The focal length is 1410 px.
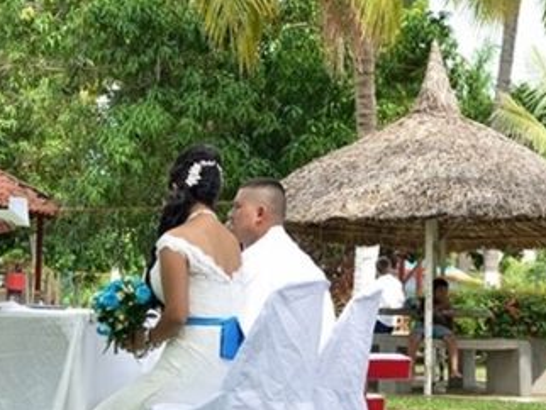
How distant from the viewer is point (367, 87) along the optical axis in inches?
749

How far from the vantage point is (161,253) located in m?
5.57

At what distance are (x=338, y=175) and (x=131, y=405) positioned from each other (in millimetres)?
11905

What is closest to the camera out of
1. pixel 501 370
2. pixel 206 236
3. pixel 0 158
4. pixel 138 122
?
pixel 206 236

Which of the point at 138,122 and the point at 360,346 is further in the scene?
the point at 138,122

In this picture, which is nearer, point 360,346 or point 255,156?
point 360,346

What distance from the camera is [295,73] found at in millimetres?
22471

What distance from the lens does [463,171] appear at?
1686 cm

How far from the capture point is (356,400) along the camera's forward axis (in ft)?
19.8

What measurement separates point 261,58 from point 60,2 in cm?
446

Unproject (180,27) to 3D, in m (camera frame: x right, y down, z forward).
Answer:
(-1.45, -2.79, 22.15)

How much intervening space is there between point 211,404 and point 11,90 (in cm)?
2162

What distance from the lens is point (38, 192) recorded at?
24684 mm

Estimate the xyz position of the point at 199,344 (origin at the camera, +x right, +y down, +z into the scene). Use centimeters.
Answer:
(-30, 56, 567)

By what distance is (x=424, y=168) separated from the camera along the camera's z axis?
667 inches

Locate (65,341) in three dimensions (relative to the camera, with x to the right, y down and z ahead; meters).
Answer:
(-0.93, 0.62, 6.33)

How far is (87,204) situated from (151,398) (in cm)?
1826

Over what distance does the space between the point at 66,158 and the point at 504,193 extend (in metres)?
11.3

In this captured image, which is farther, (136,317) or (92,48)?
(92,48)

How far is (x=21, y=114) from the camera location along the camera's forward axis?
25945mm

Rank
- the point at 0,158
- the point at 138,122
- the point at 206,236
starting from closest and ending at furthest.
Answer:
the point at 206,236 → the point at 138,122 → the point at 0,158

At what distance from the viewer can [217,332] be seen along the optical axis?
568cm

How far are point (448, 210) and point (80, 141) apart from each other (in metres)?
9.81
